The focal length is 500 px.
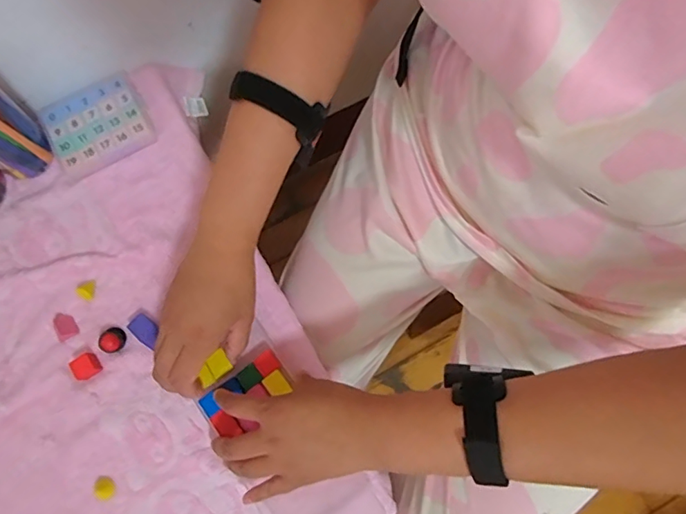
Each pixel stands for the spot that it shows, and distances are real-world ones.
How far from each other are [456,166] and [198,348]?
26.7cm

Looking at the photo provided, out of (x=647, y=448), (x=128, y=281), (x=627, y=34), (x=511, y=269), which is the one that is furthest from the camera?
(x=128, y=281)

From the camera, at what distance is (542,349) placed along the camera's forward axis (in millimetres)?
460

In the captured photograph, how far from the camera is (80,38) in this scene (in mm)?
533

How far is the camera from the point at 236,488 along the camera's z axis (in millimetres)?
484

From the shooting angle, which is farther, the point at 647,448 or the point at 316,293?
the point at 316,293

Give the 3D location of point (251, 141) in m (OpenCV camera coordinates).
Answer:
(-0.076, -0.096, 0.411)

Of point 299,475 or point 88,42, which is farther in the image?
point 88,42

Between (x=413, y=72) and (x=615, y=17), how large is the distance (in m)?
0.270

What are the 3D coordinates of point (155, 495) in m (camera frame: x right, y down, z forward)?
(-0.185, 0.235, 0.486)

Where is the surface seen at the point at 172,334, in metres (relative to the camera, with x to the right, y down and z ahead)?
(-0.145, 0.066, 0.420)

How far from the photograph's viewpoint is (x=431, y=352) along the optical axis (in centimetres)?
107.7

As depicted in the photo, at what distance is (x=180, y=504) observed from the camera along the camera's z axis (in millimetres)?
485

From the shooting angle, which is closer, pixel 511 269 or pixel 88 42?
pixel 511 269

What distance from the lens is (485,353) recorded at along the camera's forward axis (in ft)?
1.695

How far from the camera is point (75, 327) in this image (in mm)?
520

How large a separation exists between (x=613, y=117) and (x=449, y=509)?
0.388 meters

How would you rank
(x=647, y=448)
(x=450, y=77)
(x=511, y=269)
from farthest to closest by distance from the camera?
(x=511, y=269) → (x=450, y=77) → (x=647, y=448)

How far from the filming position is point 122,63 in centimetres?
58.2

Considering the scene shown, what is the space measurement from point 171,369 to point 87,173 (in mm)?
279

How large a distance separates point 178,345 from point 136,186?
0.765ft

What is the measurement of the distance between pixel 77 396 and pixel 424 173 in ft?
1.360

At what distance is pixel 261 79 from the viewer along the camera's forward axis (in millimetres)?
401
